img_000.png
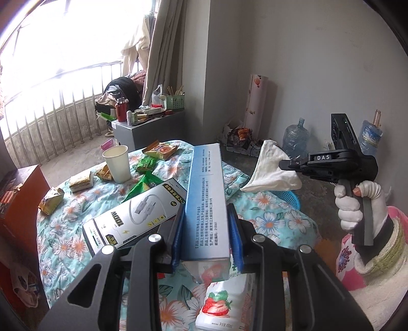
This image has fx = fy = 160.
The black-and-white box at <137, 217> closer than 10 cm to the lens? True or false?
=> false
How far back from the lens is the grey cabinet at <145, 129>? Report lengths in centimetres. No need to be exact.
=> 103
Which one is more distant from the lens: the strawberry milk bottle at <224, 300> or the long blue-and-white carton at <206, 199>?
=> strawberry milk bottle
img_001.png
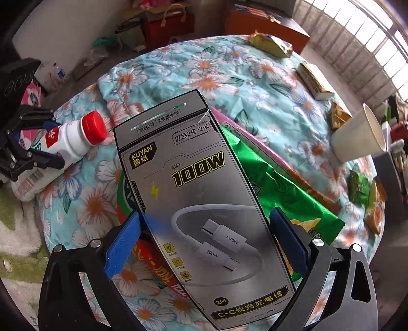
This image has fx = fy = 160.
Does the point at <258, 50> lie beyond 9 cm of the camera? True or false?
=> true
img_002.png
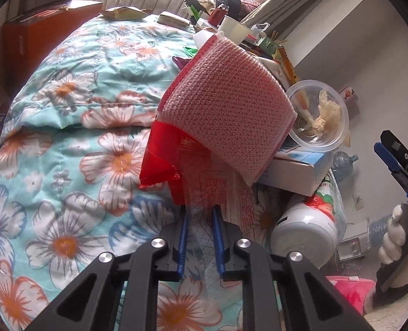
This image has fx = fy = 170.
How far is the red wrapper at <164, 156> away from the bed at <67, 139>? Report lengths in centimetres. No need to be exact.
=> 8
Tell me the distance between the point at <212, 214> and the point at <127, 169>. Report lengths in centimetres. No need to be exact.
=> 7
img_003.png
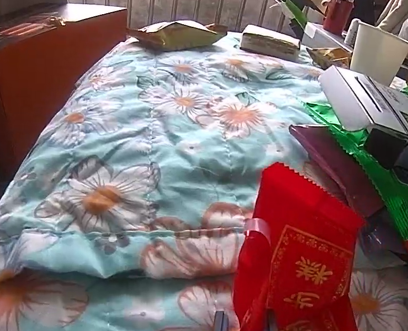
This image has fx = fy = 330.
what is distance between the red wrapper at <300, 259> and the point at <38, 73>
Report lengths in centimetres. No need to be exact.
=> 81
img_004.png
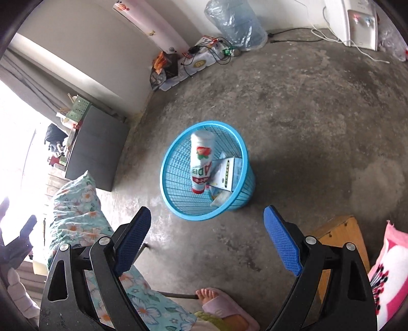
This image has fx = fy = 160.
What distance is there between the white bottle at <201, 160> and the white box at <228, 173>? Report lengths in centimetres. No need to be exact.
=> 8
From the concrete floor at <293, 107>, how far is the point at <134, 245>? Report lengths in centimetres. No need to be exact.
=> 63
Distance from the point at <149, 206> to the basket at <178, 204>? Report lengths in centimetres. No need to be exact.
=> 42
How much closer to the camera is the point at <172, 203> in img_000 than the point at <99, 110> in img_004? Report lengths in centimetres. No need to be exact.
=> 63
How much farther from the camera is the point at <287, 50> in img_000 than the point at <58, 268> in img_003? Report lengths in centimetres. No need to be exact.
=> 92
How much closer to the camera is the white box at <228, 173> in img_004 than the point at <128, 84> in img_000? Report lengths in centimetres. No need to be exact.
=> 90
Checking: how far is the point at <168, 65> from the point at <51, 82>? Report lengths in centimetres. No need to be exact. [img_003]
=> 60
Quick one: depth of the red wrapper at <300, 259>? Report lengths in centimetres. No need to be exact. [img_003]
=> 11
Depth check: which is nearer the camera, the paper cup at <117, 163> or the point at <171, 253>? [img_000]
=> point at <171, 253>
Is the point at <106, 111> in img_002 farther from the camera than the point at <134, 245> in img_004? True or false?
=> true
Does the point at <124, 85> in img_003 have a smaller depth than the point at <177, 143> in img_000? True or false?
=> true
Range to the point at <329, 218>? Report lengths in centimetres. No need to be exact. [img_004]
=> 34
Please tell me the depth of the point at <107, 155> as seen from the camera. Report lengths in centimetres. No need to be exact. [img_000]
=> 36
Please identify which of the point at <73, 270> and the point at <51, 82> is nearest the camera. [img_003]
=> point at <73, 270>
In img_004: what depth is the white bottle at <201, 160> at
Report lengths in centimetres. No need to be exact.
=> 41
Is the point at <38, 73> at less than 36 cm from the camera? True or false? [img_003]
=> false
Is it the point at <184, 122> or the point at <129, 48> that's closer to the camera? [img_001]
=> point at <184, 122>
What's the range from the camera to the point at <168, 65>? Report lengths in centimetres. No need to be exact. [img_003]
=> 31
